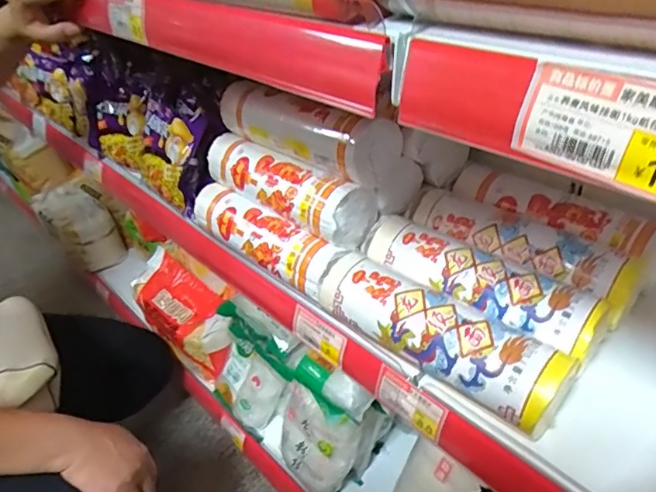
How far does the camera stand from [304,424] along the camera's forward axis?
0.698m

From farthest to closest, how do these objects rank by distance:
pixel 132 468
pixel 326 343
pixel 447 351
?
1. pixel 132 468
2. pixel 326 343
3. pixel 447 351

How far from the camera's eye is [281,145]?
0.543 meters

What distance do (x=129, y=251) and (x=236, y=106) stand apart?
2.468 feet

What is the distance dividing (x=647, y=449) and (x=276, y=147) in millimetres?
438

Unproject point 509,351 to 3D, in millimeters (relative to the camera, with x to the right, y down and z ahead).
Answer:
(138, 81, 376)

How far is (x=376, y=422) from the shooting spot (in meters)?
0.680

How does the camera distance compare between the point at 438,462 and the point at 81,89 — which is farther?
the point at 81,89

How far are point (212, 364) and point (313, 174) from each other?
50.1 centimetres

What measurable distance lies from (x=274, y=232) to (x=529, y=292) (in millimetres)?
258

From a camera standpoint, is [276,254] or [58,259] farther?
[58,259]

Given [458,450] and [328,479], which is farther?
[328,479]

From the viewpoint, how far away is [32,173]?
1231 millimetres

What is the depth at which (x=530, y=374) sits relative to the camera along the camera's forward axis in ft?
1.191

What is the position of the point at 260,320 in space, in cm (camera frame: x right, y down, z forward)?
(-10.1, 11.1, 73.3)

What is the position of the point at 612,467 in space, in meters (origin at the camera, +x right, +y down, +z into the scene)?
(0.212, 0.165, 0.369)

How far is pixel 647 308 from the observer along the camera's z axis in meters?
0.475

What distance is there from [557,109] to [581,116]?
10 millimetres

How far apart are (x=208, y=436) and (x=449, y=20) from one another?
876mm

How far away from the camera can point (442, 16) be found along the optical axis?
25.8 cm

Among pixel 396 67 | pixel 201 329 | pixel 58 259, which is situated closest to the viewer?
pixel 396 67

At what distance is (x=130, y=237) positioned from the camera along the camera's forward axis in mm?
1183

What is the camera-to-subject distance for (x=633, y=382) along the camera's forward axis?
41.6 centimetres
